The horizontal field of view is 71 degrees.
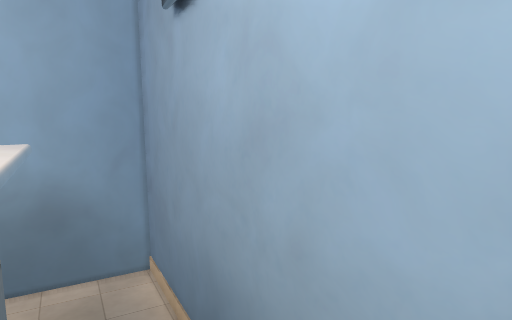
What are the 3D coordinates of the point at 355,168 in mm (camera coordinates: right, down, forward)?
(176, 15, 636)

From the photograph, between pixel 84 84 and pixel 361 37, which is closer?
pixel 361 37

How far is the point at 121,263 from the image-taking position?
2.310 meters

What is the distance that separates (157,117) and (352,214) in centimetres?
150.8

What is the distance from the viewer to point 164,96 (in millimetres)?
1779

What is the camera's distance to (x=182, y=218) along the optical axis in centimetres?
164.9

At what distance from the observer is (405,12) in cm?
52.3

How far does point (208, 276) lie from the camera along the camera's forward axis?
1.384 meters

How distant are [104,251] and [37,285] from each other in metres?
0.394

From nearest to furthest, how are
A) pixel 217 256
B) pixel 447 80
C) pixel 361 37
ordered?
pixel 447 80 → pixel 361 37 → pixel 217 256

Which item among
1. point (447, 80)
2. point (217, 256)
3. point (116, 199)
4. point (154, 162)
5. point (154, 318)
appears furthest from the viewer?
point (116, 199)

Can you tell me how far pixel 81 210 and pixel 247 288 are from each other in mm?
1498

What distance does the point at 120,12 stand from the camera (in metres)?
2.149

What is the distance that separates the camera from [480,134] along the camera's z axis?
0.441m

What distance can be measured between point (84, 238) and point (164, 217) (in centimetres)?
61.0

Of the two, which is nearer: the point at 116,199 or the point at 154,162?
the point at 154,162

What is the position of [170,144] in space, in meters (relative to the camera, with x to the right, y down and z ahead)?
(-0.414, -0.075, 1.743)

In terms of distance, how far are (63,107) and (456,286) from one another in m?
2.144

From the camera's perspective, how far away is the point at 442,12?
1.551ft

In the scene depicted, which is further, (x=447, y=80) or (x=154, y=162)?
(x=154, y=162)

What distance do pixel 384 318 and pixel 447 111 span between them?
353 millimetres

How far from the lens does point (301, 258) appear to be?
2.651ft

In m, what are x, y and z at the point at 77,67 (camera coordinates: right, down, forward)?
(-1.027, -0.532, 2.074)
